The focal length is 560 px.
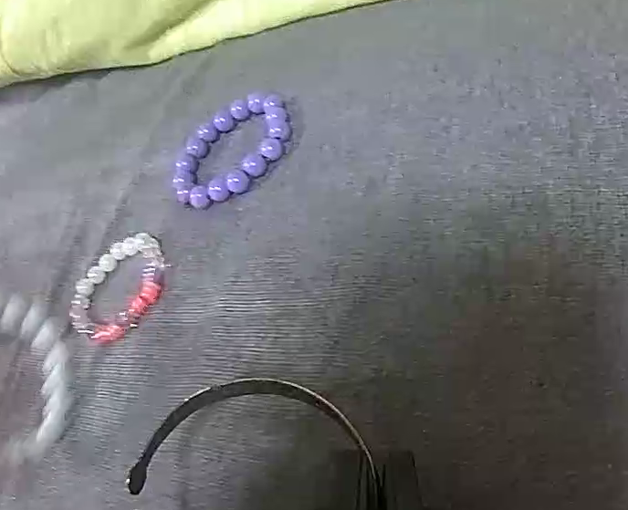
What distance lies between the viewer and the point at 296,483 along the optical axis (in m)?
0.14

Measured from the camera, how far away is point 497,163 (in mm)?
171

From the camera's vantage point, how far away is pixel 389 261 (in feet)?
0.55

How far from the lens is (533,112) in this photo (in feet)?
0.58

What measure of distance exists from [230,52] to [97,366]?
20.0 centimetres

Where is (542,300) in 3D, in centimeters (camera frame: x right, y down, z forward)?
(5.9, 1.1, 13.6)

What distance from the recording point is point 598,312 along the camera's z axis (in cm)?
12.6

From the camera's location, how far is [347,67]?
0.810ft

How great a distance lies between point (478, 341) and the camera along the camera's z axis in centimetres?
13.8

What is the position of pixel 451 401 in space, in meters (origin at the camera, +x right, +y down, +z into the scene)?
(0.033, 0.036, 0.131)

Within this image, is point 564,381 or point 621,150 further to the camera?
point 621,150

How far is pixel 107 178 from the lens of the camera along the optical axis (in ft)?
0.96

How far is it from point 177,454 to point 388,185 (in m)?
0.11

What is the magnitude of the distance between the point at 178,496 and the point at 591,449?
11.5 cm

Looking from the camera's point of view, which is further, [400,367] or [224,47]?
[224,47]

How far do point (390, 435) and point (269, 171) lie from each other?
0.407 ft

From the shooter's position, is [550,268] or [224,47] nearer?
[550,268]

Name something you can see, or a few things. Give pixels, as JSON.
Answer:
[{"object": "thin black open bangle", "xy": [212, 433]}, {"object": "purple beaded bracelet", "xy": [231, 151]}, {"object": "clear-and-pink beaded bracelet", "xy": [118, 290]}]
